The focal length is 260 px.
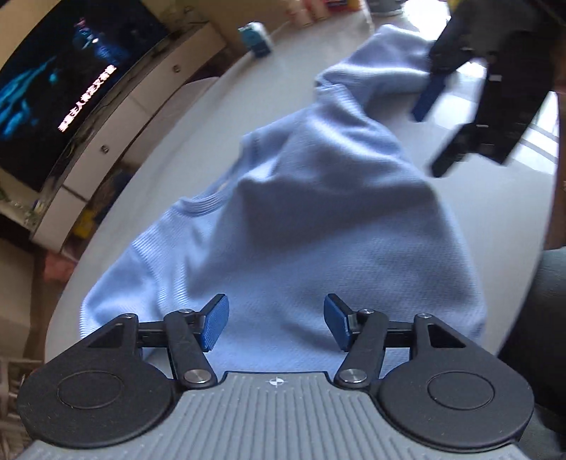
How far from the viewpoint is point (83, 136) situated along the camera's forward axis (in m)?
1.275

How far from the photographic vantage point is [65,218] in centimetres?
125.1

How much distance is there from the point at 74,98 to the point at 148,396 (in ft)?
6.187

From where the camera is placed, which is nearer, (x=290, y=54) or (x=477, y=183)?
(x=477, y=183)

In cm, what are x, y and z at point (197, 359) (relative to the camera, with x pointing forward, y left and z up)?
(6.8, 2.2, -3.5)

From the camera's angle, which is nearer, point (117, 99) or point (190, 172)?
point (190, 172)

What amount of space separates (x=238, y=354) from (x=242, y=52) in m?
1.729

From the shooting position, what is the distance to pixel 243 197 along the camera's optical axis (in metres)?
0.242

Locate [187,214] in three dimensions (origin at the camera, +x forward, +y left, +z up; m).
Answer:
(0.332, 0.114, 0.032)

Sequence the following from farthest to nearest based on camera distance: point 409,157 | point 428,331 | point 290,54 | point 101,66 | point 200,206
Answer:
point 101,66
point 290,54
point 200,206
point 409,157
point 428,331

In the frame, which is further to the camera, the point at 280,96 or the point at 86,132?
the point at 86,132

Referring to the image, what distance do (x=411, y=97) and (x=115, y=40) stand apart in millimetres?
1800

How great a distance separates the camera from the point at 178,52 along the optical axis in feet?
3.931

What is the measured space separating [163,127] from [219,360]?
3.017 feet

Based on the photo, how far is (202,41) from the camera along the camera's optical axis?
4.052 feet

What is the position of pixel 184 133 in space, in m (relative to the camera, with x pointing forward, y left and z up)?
(0.466, 0.176, 0.206)

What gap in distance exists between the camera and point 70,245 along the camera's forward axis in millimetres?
1416

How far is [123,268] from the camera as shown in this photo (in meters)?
0.289

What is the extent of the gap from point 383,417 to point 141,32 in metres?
1.970

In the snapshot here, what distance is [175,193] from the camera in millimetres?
385

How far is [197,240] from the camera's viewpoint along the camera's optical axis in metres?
0.304

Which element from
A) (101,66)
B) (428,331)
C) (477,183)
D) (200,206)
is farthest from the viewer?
(101,66)

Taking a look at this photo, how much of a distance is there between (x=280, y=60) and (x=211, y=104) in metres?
0.165
